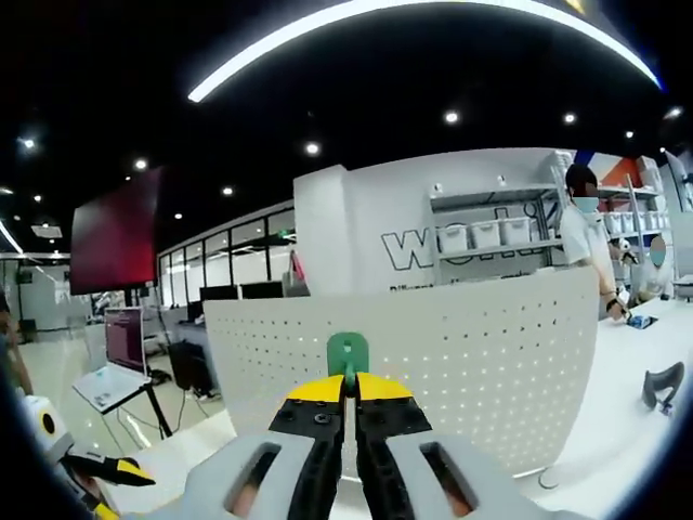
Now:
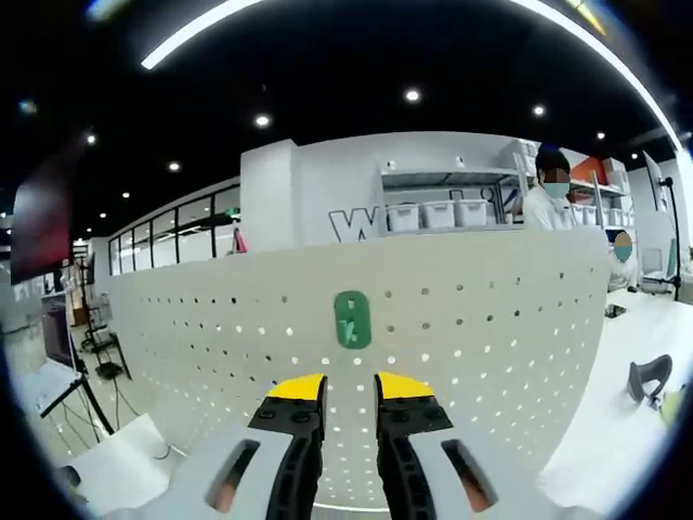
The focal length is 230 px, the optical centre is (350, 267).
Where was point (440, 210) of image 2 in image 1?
[486, 230]
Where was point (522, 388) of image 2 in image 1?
[530, 378]
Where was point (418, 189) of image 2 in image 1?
[466, 208]
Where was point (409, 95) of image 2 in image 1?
[449, 117]
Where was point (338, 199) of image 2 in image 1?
[390, 222]
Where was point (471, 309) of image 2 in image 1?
[492, 324]
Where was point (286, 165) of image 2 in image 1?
[338, 190]
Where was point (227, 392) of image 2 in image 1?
hidden
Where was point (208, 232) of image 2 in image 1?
[262, 252]
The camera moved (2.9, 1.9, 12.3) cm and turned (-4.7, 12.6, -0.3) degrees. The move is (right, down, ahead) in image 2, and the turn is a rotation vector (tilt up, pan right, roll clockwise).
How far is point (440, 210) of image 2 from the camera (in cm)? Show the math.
Match in image 1: (486, 230)
Lens distortion: too large to triangulate
Depth ≈ 192.3 cm
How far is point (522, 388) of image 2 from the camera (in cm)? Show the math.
Match in image 1: (530, 378)
Lens distortion: too large to triangulate
Depth ≈ 14.5 cm
